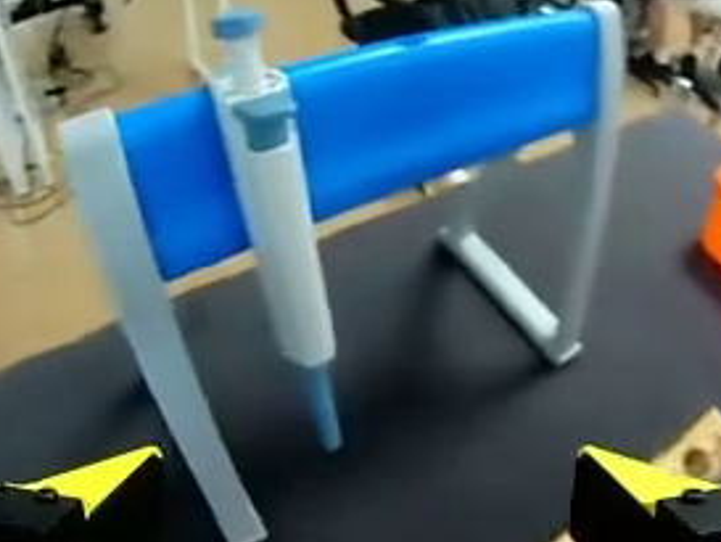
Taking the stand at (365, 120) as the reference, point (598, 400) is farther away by 19 centimetres.
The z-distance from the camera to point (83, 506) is 8 centimetres.
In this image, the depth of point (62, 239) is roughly 153 centimetres.
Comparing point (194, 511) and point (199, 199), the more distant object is point (194, 511).
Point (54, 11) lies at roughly 255 centimetres from the camera.
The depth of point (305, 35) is 242 centimetres.
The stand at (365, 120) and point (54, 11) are 320 centimetres apart.
